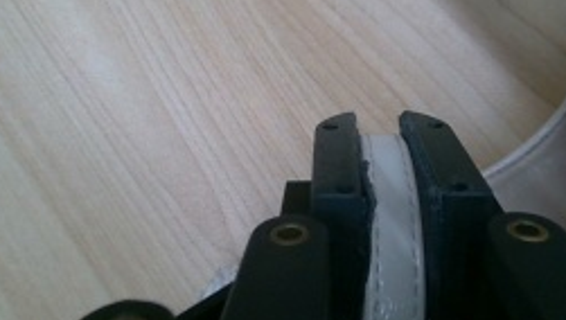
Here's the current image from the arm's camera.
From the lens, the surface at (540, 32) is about 140 millimetres away.
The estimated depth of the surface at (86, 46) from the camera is 163 millimetres.
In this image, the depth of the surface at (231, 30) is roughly 155 millimetres.
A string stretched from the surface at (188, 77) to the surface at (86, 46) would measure 35 millimetres.
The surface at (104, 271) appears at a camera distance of 161 millimetres.
